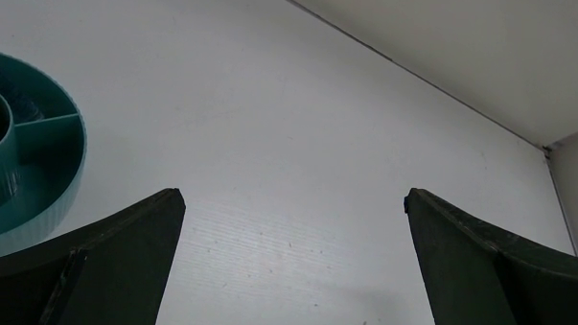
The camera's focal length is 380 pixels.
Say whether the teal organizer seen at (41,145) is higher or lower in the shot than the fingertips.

higher

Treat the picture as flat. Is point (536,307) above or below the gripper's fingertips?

below

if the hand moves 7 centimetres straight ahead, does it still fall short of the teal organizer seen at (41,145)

yes

